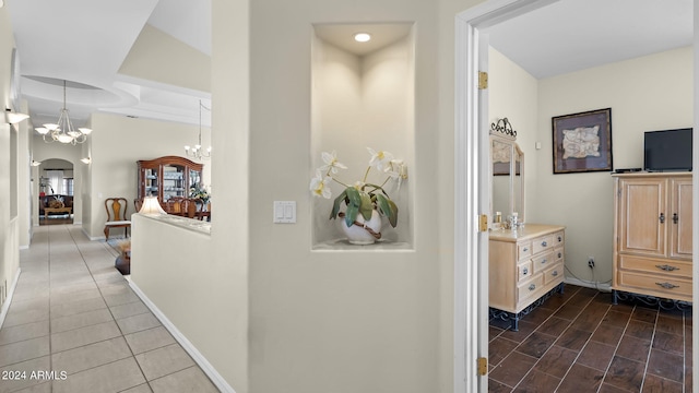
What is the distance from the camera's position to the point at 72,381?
2072 millimetres

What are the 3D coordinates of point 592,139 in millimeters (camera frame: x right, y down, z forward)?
(2884, -680, 4020)

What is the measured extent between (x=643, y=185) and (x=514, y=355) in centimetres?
237

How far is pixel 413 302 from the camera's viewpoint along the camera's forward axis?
1648mm

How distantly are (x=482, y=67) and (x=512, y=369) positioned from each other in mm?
1928

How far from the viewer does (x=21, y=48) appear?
3.63 metres

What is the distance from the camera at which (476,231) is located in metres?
1.61

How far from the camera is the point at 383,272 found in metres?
1.66

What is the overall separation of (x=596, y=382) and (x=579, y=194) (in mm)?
2657

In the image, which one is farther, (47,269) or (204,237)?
(47,269)

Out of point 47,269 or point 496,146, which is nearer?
point 496,146

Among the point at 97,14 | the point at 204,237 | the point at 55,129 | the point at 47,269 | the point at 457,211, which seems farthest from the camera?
the point at 55,129

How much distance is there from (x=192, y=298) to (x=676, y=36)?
4870mm

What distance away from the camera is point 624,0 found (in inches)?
105

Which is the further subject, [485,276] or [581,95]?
[581,95]

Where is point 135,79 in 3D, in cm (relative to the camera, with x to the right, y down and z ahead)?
(-281, -154, 445)

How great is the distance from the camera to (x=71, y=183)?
49.0 feet

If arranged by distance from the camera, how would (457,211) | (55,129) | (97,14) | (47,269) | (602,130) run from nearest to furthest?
(457,211) < (97,14) < (602,130) < (47,269) < (55,129)

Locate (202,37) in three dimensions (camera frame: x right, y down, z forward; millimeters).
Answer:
(-1918, -2074, 4422)

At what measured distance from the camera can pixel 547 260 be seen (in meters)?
3.49

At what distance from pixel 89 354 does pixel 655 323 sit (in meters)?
4.62

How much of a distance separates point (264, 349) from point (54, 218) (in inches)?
575

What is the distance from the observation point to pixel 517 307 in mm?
2879
